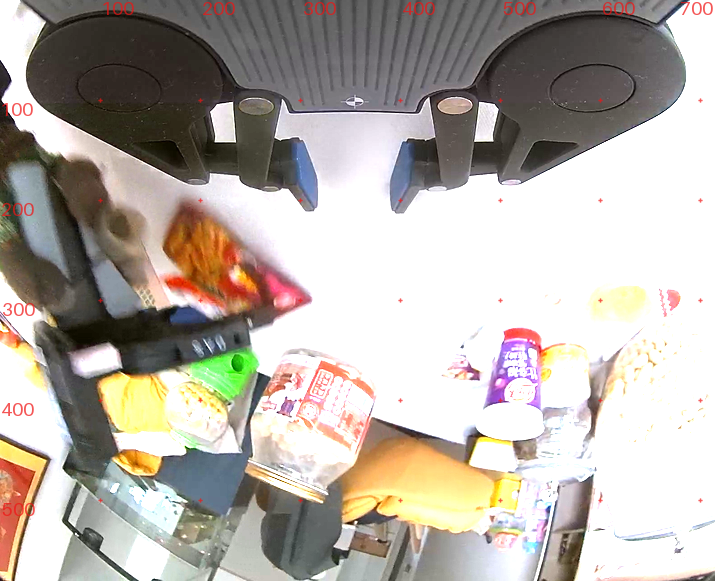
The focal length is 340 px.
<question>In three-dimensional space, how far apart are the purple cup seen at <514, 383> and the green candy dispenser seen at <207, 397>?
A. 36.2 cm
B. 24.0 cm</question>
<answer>A</answer>
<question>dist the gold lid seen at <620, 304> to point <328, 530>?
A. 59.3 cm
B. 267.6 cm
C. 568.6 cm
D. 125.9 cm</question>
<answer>D</answer>
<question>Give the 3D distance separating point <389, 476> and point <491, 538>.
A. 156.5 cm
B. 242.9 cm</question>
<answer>B</answer>
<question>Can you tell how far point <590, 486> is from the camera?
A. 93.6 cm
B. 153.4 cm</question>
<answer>B</answer>
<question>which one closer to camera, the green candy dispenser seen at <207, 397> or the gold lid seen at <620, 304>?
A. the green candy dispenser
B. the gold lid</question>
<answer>B</answer>
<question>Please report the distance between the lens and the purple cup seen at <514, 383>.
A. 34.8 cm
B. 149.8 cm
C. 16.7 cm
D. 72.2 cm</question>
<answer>A</answer>
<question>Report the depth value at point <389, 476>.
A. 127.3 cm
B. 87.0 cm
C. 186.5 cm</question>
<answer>A</answer>
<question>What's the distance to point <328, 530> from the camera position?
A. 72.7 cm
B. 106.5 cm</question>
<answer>B</answer>
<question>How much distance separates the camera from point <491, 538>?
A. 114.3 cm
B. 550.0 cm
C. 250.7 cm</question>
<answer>C</answer>
